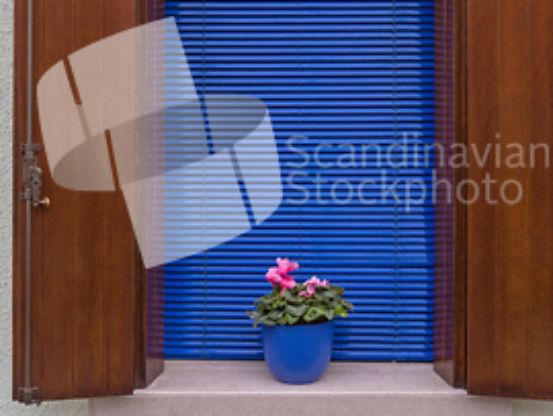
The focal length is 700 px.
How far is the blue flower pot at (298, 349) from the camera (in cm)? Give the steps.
Edge pixels: (264, 353), (331, 353)
Real size ≈ 22.6 cm
Size in pixels = 331 - 264 = 67 px
Depth = focal length × real size / size in pixels = 700 × 22.6 / 67 = 236.1 cm
